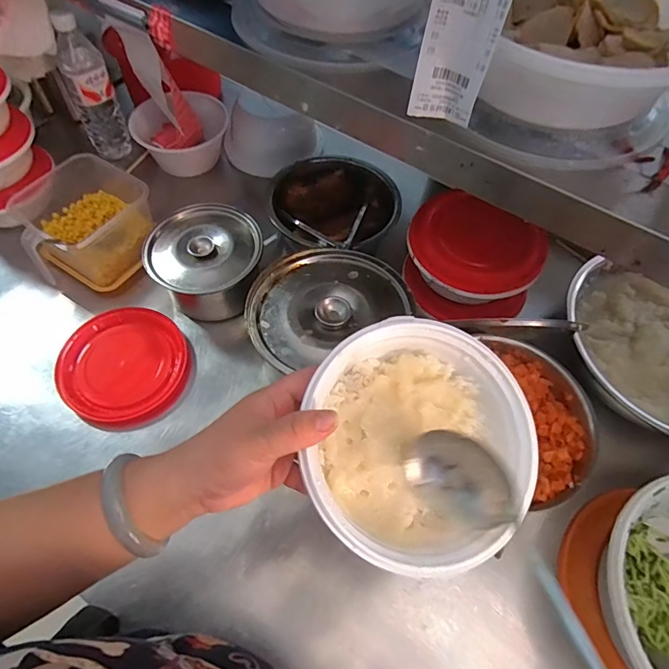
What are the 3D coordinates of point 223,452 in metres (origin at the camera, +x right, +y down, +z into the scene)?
(-0.070, 0.074, 0.277)

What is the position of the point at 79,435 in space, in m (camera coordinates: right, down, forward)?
(-0.322, 0.127, 0.555)

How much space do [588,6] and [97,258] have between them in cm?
62.7

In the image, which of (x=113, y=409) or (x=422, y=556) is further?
(x=113, y=409)

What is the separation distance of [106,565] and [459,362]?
0.282 meters

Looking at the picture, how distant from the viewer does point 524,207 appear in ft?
2.061

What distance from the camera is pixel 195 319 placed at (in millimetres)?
642

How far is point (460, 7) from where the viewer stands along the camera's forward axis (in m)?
0.323

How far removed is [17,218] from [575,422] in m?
0.808

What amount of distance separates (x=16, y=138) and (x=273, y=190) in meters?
0.380

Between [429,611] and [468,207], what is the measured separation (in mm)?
472

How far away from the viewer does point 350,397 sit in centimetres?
33.7

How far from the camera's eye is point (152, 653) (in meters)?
0.230

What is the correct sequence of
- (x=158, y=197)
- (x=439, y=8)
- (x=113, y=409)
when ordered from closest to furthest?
(x=439, y=8) → (x=113, y=409) → (x=158, y=197)

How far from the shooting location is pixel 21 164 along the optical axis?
653 millimetres

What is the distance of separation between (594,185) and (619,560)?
1.129 ft

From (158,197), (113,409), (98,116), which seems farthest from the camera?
(158,197)

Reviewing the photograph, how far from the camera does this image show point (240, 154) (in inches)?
31.36

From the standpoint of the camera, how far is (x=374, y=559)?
0.937ft

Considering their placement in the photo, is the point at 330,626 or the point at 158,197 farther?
the point at 158,197

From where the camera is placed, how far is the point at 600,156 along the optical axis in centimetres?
41.2

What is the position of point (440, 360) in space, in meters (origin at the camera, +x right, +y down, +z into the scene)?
(0.083, 0.021, 0.356)
